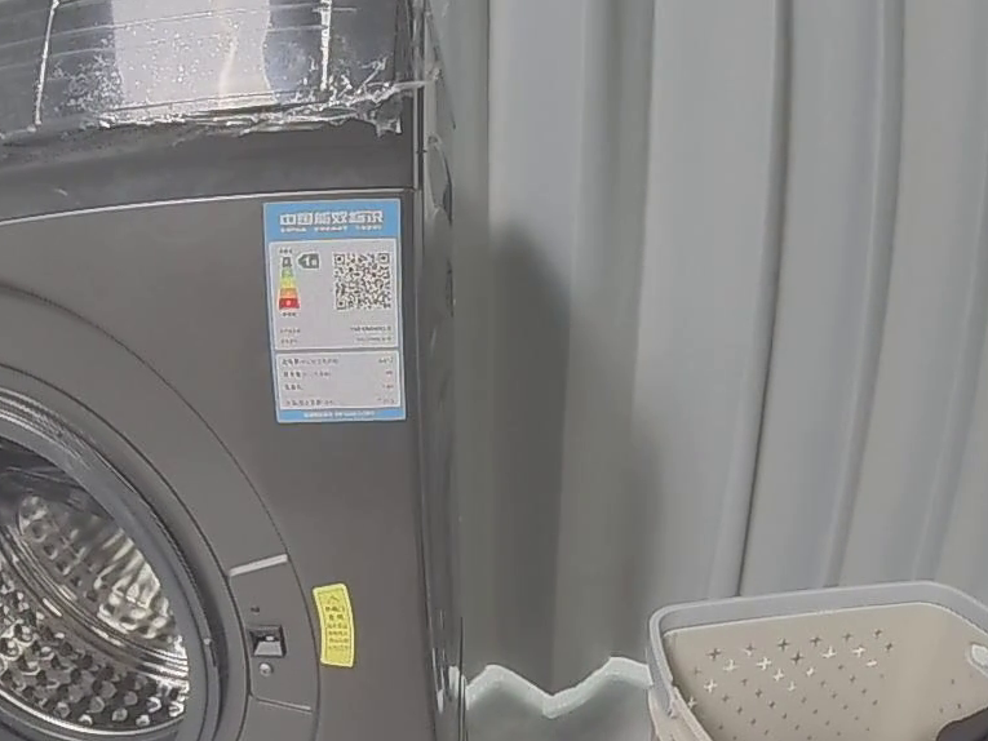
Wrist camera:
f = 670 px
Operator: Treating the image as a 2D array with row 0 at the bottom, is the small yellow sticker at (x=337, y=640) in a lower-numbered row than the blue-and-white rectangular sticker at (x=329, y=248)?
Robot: Yes
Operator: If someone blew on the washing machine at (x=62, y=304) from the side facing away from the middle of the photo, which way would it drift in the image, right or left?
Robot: Right
